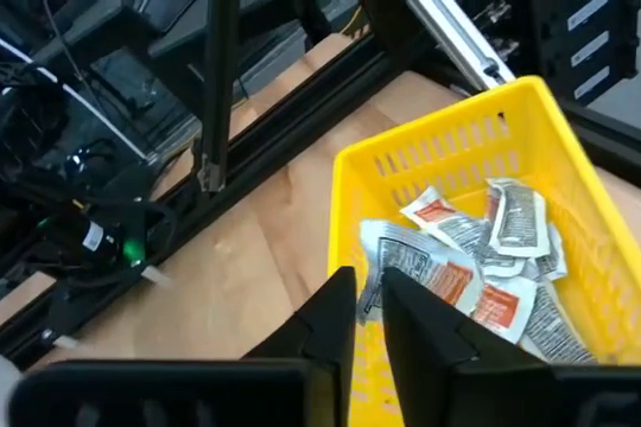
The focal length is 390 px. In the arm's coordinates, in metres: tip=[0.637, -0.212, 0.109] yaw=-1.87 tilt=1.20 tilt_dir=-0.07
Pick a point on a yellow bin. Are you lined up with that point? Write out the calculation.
Yellow bin: pixel (475, 273)
Spot straight below the gripper: (471, 399)
Offset right in the picture ≈ 0.020 m
Offset up in the picture ≈ 0.047 m
Picture right, in the arm's axes = (cos(yaw), sin(yaw)) = (cos(-1.87), sin(-1.87)) = (-0.295, -0.956)
Picture up, in the arm's axes = (-sin(yaw), cos(yaw)) = (0.956, -0.295)
Move = offset right * picture right + offset up * picture up = 0.020 * (-0.295, -0.956) + 0.047 * (0.956, -0.295) = (0.039, -0.033) m
Target = tip + move = (0.637, -0.212) + (0.039, -0.033) = (0.676, -0.245) m
Length of the move = sqrt(0.039^2 + (-0.033)^2) = 0.051 m
Lined up (within 0.02 m)? 0.051 >= 0.02, so no
